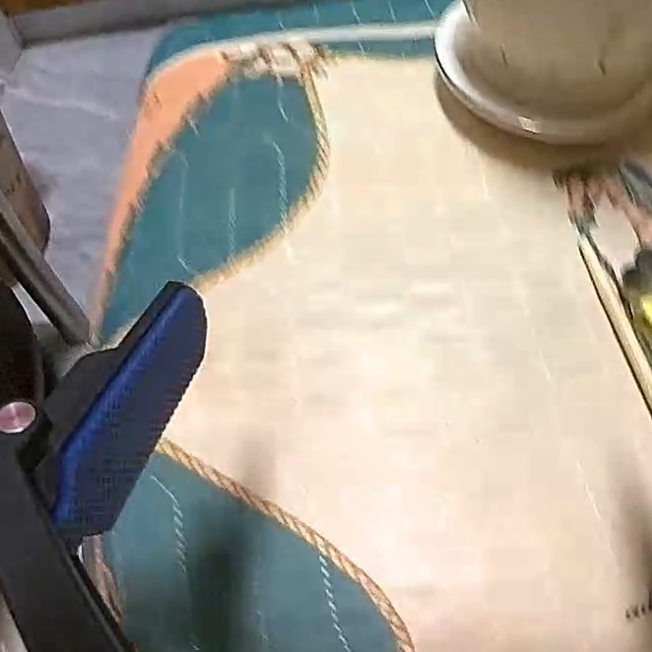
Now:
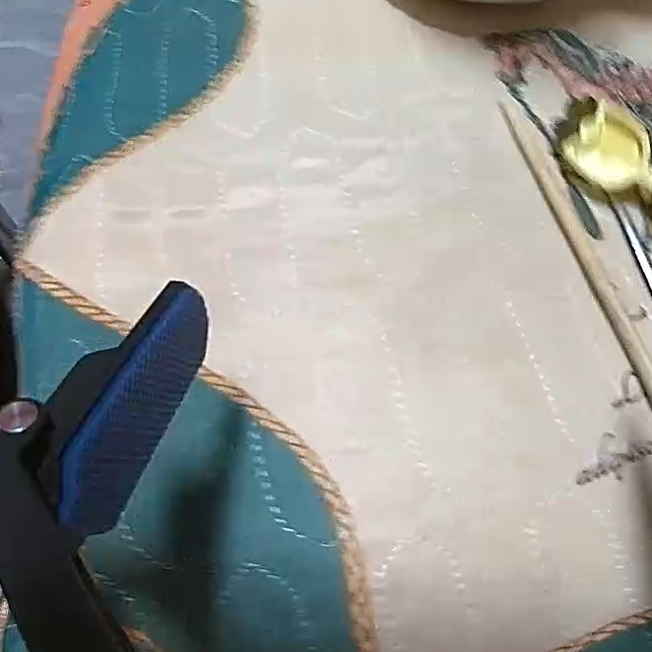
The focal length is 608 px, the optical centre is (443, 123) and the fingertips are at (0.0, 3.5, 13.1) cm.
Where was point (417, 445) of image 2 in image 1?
[478, 583]
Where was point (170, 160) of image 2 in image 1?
[243, 299]
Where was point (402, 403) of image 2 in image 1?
[464, 543]
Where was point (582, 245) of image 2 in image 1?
[648, 386]
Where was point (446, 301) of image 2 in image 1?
[511, 447]
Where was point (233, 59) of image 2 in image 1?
[304, 193]
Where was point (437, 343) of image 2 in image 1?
[500, 487]
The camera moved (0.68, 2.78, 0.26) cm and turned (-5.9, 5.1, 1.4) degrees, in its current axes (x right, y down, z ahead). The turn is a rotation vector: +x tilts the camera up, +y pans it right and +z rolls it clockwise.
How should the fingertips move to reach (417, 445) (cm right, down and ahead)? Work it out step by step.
Same point in image 1: (478, 583)
Lens distortion: too large to triangulate
Estimated depth ≈ 13.6 cm
Right of the camera ≈ -0.6 cm
Down from the camera ≈ 8.0 cm
Offset = (right, down, depth) - fingertips = (-0.6, 8.0, 13.6) - (0.0, 3.5, 13.1) = (-0.6, 4.5, 0.5) cm
Would the fingertips close on that exact spot? no
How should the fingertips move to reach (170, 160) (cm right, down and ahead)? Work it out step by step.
Same point in image 1: (243, 299)
Lens distortion: too large to triangulate
Estimated depth ≈ 18.1 cm
Right of the camera ≈ -8.7 cm
Down from the camera ≈ 1.2 cm
Offset = (right, down, depth) - fingertips = (-8.7, 1.2, 18.1) - (0.0, 3.5, 13.1) = (-8.7, -2.3, 5.0) cm
Would the fingertips close on that exact spot? no
